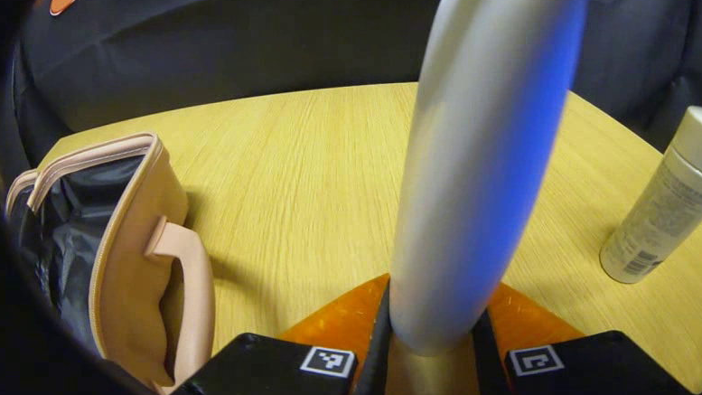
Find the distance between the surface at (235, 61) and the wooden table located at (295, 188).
26.5 centimeters

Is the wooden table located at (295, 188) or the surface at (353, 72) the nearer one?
The wooden table located at (295, 188)

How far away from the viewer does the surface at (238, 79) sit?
36.6 centimeters

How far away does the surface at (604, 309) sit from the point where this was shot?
10.1 centimeters

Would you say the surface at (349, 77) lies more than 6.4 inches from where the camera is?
Yes

